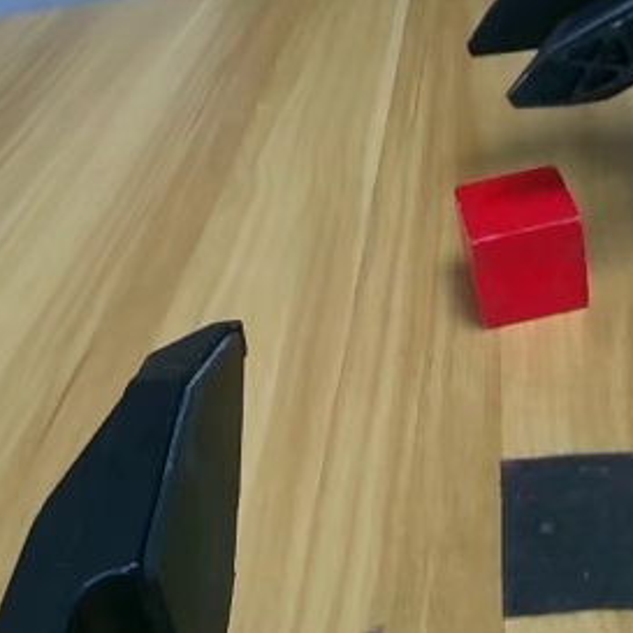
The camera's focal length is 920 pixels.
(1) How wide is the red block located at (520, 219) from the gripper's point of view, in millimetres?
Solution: 40 mm
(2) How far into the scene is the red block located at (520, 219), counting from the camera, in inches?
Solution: 12.5 in
